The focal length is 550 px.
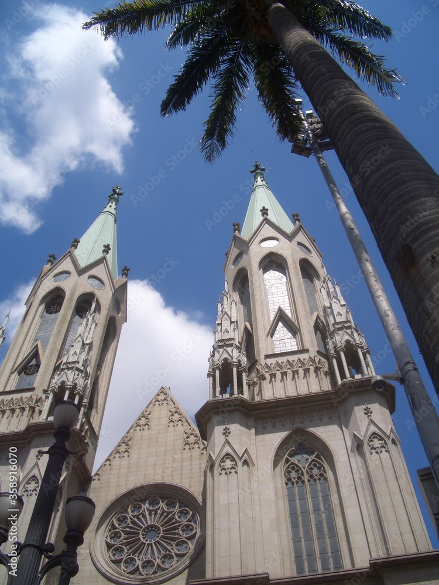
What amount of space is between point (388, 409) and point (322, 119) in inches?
428

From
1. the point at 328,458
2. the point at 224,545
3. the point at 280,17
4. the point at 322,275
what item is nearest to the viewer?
the point at 280,17

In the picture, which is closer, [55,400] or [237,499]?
[237,499]

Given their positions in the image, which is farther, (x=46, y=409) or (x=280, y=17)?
(x=46, y=409)

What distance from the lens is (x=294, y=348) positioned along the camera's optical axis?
19703 mm

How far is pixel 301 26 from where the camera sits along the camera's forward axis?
10.1 meters

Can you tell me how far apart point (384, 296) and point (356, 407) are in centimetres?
833

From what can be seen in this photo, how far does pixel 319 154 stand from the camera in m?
12.7

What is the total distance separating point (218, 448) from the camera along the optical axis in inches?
592

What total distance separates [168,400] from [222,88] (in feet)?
38.8

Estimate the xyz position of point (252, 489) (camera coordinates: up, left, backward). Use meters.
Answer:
(-5.07, -0.85, -14.19)

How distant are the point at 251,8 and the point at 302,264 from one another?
14.2 meters

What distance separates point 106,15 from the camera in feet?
42.3

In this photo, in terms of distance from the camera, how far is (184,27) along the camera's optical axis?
13789mm

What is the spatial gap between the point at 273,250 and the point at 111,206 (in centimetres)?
1591

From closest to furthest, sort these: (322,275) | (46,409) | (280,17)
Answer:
(280,17) < (46,409) < (322,275)

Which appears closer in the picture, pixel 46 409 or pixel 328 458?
pixel 328 458

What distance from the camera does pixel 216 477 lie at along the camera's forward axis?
14.3 metres

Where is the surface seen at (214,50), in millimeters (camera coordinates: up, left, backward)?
(5916, 122, -13469)

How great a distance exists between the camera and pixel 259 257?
24656mm

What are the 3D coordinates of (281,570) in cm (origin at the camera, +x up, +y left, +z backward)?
(-637, -143, -1263)

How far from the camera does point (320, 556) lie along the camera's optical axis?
13.2 m

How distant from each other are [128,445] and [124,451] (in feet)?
0.87
